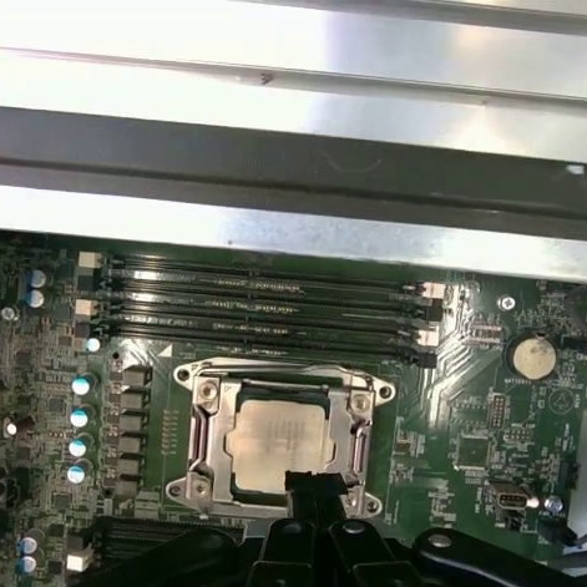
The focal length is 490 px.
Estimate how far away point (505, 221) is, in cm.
7.9
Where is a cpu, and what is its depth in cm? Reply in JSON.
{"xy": [276, 439], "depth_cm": 22.7}
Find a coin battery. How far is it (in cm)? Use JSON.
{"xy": [531, 357], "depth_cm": 22.9}
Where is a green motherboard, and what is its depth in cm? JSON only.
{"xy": [25, 362], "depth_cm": 23.1}
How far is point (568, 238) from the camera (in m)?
0.079
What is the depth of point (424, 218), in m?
0.079
